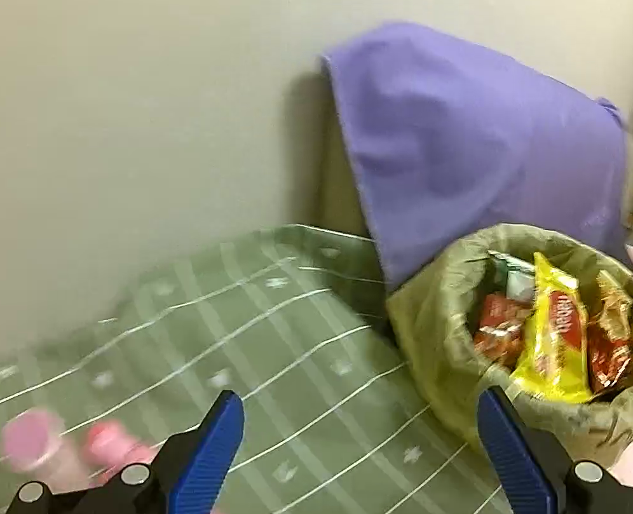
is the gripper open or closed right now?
open, with nothing between the fingers
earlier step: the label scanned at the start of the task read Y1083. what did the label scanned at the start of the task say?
the label said Y1083.
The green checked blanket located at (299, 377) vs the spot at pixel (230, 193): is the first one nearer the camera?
Yes.
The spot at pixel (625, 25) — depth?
It's roughly 31.8 inches from the lens.
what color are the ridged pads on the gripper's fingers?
the ridged pads are dark blue.
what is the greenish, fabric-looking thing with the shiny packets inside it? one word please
basket
